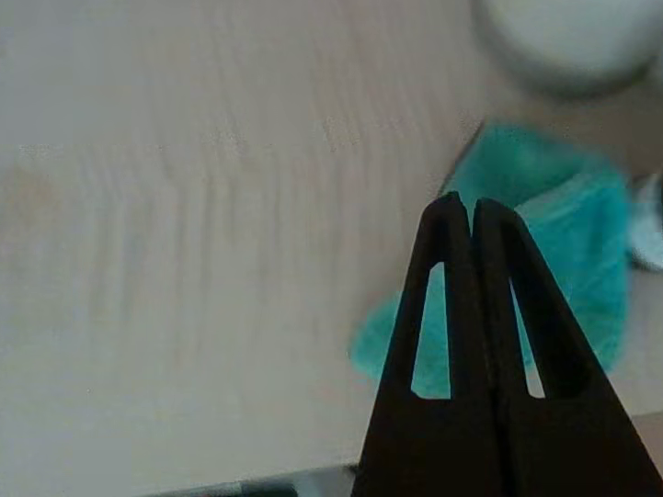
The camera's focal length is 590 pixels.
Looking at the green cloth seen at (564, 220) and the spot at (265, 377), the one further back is the spot at (265, 377).
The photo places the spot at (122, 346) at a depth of 41.0 centimetres.
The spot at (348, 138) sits 40.5 centimetres from the camera.
